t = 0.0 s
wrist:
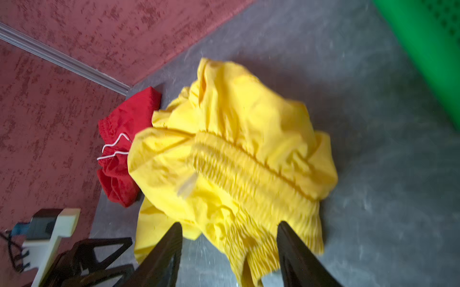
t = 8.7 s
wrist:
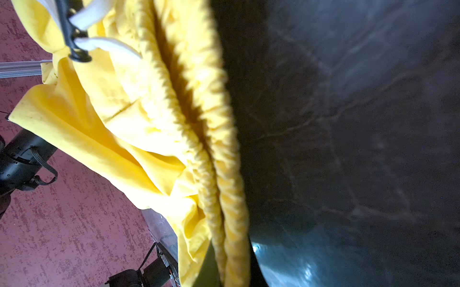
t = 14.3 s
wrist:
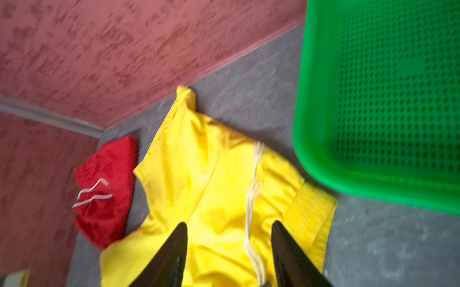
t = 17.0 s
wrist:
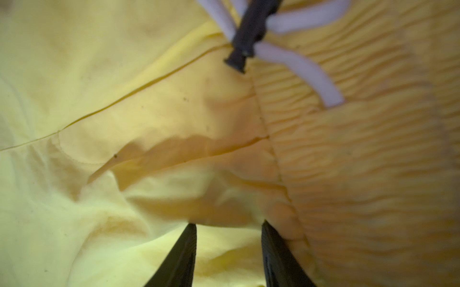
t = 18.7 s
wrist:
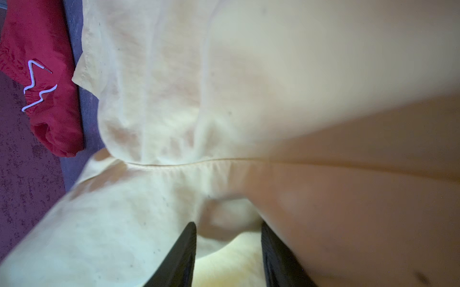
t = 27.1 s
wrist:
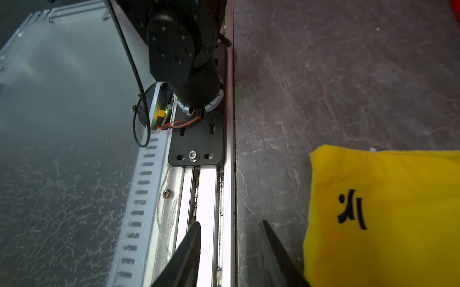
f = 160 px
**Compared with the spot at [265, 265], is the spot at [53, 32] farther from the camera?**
Yes

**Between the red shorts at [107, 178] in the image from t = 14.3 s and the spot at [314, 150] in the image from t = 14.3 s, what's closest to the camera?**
Should be the spot at [314, 150] in the image from t = 14.3 s.

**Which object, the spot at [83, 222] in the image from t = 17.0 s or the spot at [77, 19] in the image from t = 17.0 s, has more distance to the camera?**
The spot at [83, 222] in the image from t = 17.0 s, by depth.

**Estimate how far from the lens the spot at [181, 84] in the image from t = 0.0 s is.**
That's 45.0 centimeters.

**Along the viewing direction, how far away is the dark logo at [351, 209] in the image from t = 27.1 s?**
Close to 14.7 centimeters.

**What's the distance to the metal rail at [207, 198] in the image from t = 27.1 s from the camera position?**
18.3 centimeters from the camera.

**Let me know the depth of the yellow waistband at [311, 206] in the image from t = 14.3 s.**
It's 23.1 centimeters away.

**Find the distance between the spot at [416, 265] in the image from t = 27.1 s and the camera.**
It's 12.8 centimeters away.

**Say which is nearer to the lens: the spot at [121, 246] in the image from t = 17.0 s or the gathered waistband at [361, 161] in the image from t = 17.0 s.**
The nearer one is the gathered waistband at [361, 161] in the image from t = 17.0 s.

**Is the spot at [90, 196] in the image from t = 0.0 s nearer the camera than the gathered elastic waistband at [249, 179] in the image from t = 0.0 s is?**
No

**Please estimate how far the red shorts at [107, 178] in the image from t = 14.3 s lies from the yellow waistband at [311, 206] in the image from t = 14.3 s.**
62.1 centimeters

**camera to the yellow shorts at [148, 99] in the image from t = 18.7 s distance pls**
It's about 10.7 centimeters away.

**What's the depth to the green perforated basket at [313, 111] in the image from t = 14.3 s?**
21.8 centimeters from the camera.

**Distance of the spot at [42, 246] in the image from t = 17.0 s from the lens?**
The spot at [42, 246] in the image from t = 17.0 s sits about 15.8 centimeters away.

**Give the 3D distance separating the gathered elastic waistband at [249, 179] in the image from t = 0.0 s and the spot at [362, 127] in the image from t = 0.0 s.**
Roughly 13.6 centimeters in a straight line.

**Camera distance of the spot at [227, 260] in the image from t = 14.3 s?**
Approximately 28.8 centimeters.

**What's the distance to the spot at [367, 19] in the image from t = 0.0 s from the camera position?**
The spot at [367, 19] in the image from t = 0.0 s sits about 20.2 centimeters away.

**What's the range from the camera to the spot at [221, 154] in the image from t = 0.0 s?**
About 18.8 centimeters.

